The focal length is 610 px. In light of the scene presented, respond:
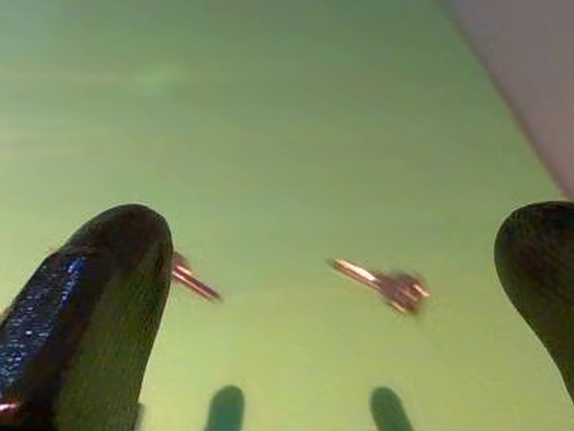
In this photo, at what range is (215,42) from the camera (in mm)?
462

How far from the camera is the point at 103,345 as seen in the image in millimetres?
72

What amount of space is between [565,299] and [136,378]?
2.43 inches

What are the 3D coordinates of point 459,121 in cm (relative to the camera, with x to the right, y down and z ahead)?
(13.0, -7.0, 44.6)

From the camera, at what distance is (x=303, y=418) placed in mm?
283

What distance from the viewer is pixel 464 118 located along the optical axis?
450 millimetres

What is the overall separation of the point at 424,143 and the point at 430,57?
113mm

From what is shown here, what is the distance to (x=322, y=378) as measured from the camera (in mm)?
297

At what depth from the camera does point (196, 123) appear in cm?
39.9

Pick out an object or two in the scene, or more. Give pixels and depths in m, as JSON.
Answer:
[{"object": "keys", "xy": [385, 287], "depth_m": 0.336}]

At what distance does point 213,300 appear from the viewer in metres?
0.315

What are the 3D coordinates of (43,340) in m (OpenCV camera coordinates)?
(-0.026, 0.013, 0.065)

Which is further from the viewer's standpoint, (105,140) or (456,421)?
(105,140)

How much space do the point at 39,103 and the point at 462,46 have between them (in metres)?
0.346

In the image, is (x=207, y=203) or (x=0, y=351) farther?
(x=207, y=203)

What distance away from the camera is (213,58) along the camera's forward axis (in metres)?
0.448

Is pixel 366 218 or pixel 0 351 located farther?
pixel 366 218
